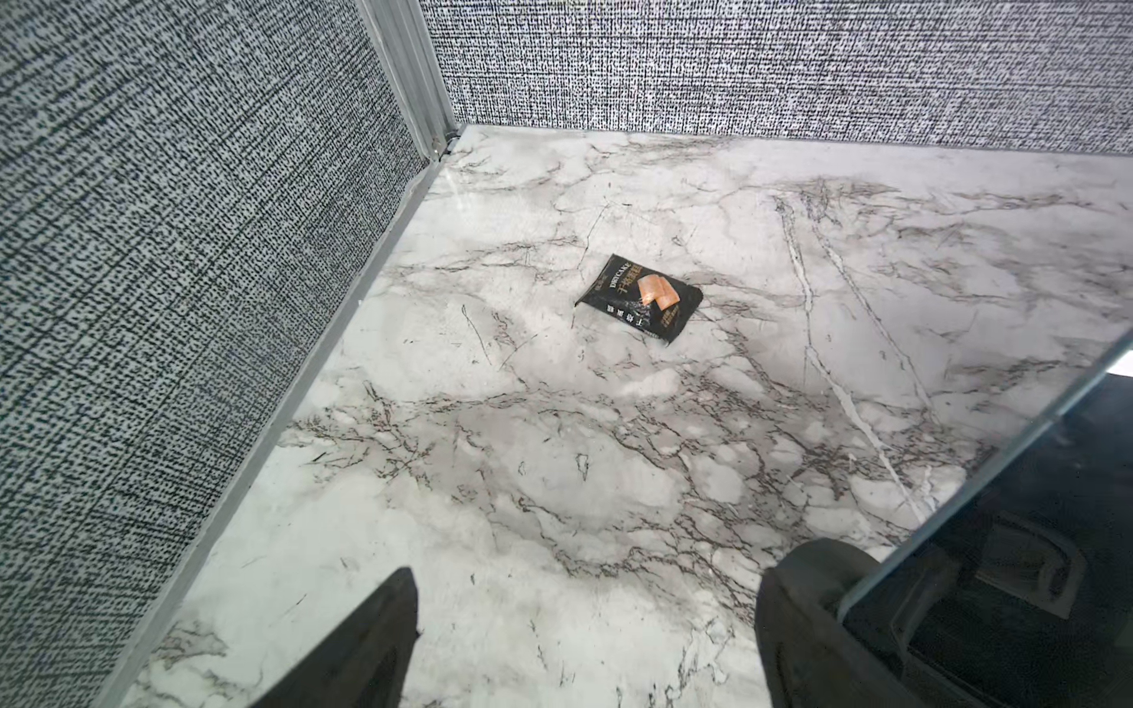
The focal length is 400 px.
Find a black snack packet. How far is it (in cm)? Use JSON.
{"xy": [635, 293], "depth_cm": 27.7}
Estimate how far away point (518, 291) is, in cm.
31.2
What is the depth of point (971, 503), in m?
0.118
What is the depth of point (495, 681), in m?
0.192
